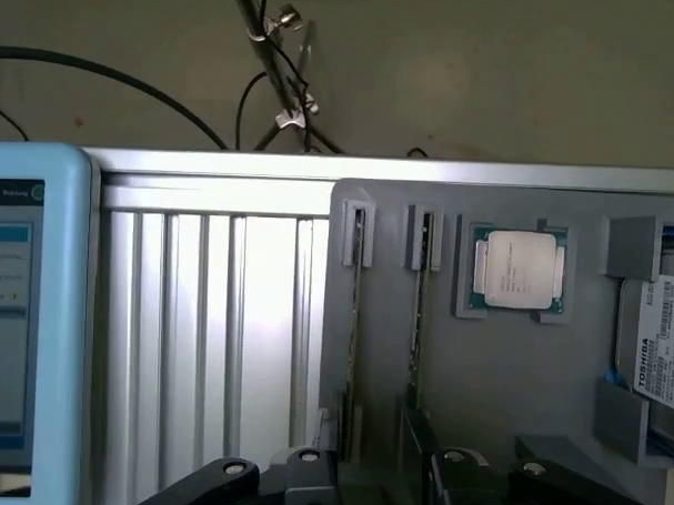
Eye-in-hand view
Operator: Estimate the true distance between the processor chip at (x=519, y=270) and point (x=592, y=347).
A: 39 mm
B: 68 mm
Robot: B: 68 mm
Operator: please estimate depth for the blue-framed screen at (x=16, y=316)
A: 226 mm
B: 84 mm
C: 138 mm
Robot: A: 226 mm
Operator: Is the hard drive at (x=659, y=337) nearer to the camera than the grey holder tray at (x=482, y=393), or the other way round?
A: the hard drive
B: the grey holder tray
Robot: A: the hard drive
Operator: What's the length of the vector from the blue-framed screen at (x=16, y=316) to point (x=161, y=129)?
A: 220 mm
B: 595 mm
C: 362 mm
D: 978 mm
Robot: D: 978 mm
